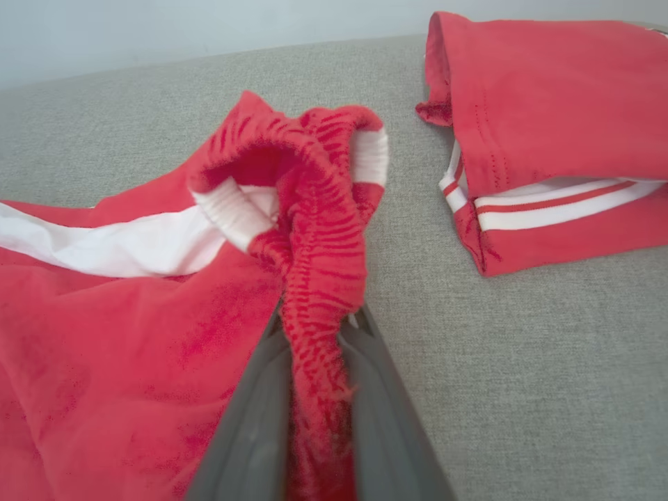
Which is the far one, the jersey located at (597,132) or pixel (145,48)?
Pixel (145,48)

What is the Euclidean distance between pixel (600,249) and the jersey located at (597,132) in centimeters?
5.5 centimetres

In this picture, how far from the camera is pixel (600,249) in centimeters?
16.6 centimetres

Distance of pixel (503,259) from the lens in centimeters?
16.3 centimetres

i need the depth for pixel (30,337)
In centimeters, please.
16.0 centimetres

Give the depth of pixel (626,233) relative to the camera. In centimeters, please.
16.5 centimetres

